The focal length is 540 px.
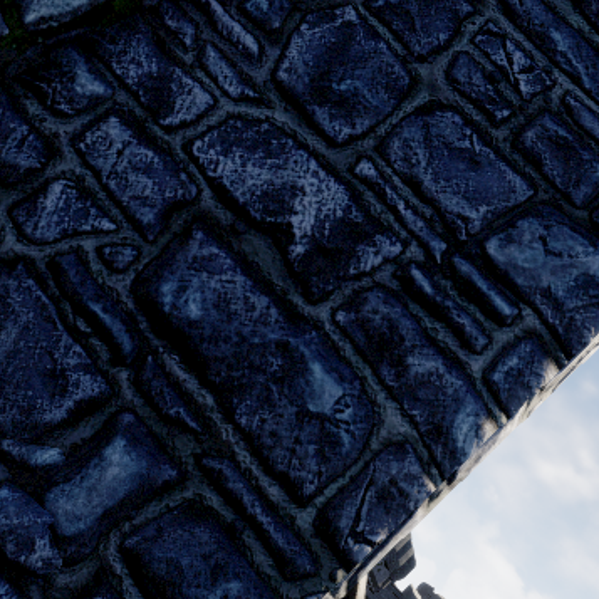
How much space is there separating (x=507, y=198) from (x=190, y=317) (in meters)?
1.72

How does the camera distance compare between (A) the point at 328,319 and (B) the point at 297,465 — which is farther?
(A) the point at 328,319

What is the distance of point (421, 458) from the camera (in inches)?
92.7

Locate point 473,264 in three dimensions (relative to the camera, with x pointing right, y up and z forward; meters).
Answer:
(0.84, 0.17, 2.66)

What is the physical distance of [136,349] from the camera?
230 centimetres

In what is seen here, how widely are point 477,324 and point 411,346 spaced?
341 mm

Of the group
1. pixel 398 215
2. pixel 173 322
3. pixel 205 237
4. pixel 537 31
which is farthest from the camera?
pixel 537 31

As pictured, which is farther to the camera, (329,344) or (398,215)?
(398,215)

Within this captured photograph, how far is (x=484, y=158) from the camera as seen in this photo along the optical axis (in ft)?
9.52

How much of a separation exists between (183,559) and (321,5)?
117 inches

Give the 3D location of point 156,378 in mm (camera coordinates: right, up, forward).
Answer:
(-615, -341, 2272)

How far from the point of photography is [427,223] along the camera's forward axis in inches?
107

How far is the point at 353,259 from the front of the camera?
259 centimetres

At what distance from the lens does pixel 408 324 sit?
251 centimetres

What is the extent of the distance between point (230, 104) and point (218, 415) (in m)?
1.62

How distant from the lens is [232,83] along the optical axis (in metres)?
2.88

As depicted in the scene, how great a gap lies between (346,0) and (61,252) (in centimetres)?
219

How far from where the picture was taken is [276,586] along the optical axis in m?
2.09

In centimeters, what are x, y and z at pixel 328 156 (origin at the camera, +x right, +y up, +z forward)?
(14, 73, 278)

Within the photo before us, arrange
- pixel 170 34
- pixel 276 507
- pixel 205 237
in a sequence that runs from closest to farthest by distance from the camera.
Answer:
pixel 276 507, pixel 205 237, pixel 170 34

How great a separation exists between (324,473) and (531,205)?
1.73m

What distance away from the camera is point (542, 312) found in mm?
2629

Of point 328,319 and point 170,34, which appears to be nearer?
point 328,319
